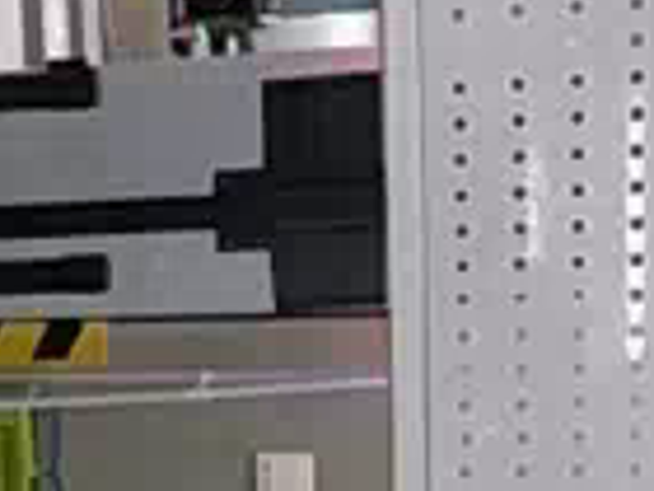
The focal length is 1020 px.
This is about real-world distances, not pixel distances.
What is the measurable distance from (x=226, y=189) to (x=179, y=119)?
83.3 cm

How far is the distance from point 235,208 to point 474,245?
912 millimetres

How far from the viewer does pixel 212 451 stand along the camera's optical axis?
2164 millimetres

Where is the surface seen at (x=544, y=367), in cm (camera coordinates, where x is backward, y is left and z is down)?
(-48.4, -9.5, 5.5)

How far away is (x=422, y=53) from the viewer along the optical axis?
1.539ft

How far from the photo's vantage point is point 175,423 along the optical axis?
2.16 metres

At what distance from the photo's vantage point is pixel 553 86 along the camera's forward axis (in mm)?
474

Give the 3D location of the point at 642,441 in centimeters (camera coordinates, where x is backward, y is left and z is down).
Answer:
(-49.0, -13.8, 8.9)

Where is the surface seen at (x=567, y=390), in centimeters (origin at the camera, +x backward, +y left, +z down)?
(-48.6, -10.5, 6.6)

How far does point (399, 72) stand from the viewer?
46.9 centimetres

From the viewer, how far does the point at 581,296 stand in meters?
0.48

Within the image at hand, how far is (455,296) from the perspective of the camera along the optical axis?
0.48m

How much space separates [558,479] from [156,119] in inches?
70.00

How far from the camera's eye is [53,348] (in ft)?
6.89

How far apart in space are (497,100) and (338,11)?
5.63m

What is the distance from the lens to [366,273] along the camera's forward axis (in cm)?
146.8

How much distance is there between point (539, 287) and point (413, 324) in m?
0.06

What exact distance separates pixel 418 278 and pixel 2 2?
6.425 ft
